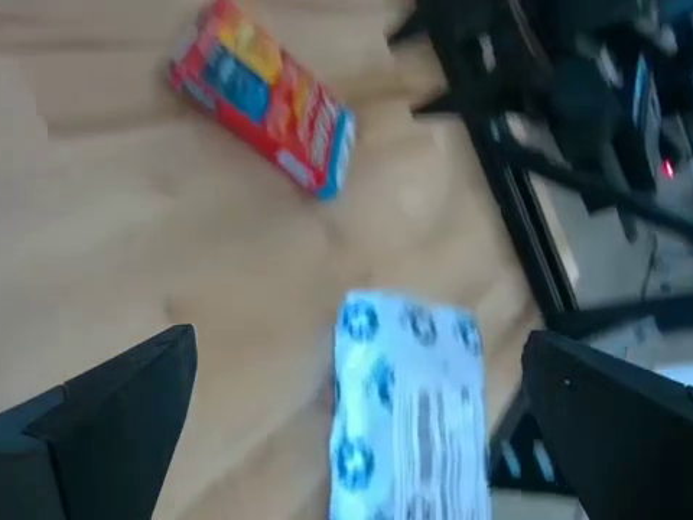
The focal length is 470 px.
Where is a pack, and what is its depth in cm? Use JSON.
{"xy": [413, 412], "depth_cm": 29.5}
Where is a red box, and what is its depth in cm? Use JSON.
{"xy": [263, 94], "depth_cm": 31.0}
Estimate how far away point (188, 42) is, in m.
0.285
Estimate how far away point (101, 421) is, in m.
0.067
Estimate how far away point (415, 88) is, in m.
0.501
